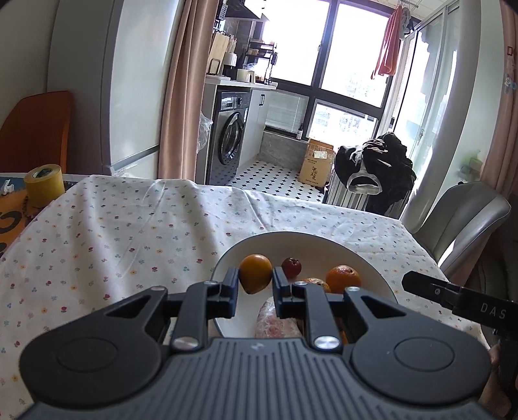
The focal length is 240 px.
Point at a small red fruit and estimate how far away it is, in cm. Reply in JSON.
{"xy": [292, 267], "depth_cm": 27.6}
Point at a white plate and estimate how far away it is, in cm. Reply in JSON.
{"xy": [319, 254], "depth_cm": 30.2}
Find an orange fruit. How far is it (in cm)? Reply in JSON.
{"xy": [340, 277], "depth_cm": 25.5}
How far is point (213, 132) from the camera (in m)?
1.544
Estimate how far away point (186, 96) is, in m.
1.031
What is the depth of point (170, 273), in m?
0.259
